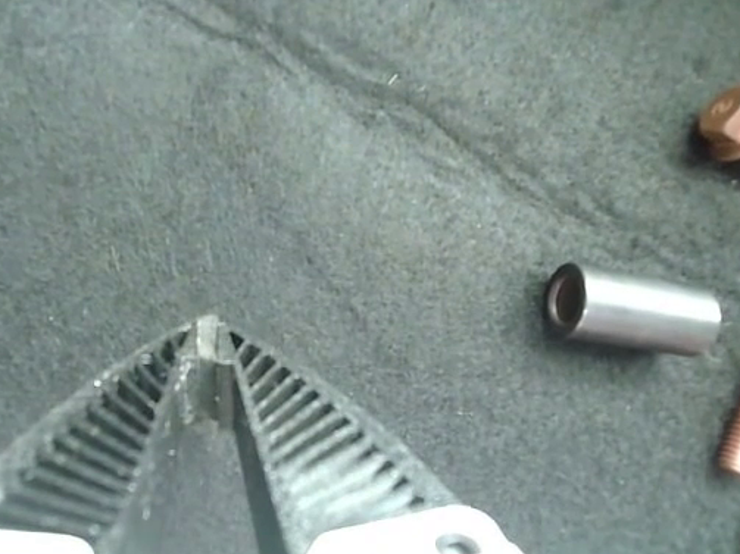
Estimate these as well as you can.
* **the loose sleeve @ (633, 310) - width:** 1.6 cm
